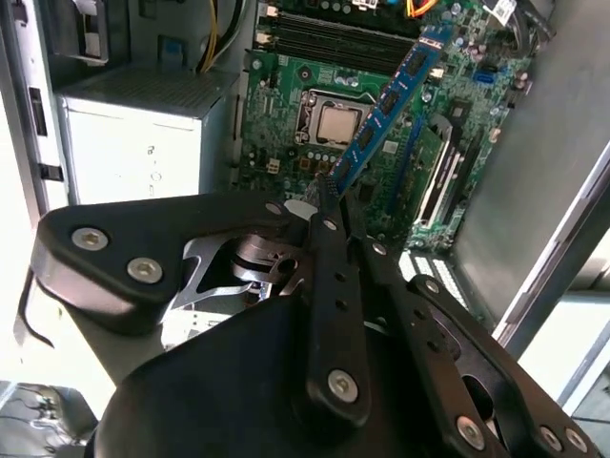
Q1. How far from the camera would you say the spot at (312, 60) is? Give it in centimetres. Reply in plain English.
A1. From the lens, the spot at (312, 60) is about 33.0 cm away.

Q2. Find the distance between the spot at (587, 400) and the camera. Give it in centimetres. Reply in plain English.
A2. The depth of the spot at (587, 400) is 56.3 cm.

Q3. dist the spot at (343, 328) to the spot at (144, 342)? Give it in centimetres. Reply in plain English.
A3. The actual distance between the spot at (343, 328) and the spot at (144, 342) is close to 4.0 cm.

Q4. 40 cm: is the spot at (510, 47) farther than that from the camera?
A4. no

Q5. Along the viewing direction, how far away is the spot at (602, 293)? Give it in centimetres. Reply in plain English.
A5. From the viewpoint of this photo, the spot at (602, 293) is 46.8 cm away.

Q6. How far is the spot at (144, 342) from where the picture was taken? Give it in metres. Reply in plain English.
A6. From where the picture was taken, the spot at (144, 342) is about 0.074 m away.

